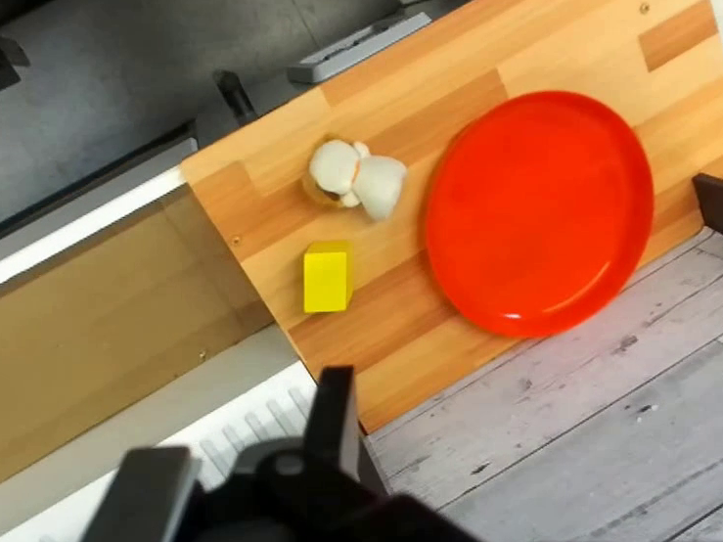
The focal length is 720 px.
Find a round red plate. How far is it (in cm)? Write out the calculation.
Location: (543, 185)
Opposite edges: (539, 92), (539, 335)
Size in the image = 335 − 92 = 243 px
True size ≈ 17.7 cm
Depth = focal length × true size ÷ size in the image = 720 × 17.7 ÷ 243 = 52.4 cm
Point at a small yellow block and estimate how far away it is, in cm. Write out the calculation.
Location: (326, 261)
Opposite edges: (327, 242), (329, 311)
Size in the image = √((329 − 327)² + (311 − 242)²) = 69 px
True size ≈ 4.5 cm
Depth = focal length × true size ÷ size in the image = 720 × 4.5 ÷ 69 = 47.0 cm
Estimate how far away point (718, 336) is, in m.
0.471
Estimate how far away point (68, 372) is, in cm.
56.3
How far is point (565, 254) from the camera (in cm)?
54.2
